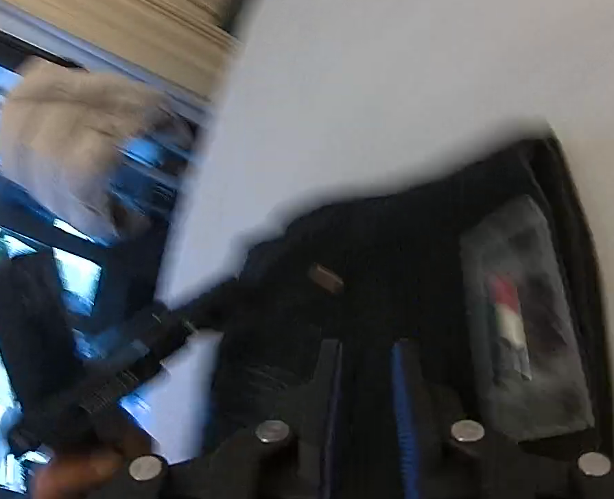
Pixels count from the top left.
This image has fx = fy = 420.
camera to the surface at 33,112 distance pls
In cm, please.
112.3 centimetres

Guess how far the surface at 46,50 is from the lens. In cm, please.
156.4 centimetres

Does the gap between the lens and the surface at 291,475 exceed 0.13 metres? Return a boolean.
false

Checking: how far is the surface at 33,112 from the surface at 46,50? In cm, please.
75.0 centimetres

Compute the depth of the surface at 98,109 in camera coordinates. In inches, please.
48.2 inches

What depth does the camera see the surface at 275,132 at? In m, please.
0.449 metres

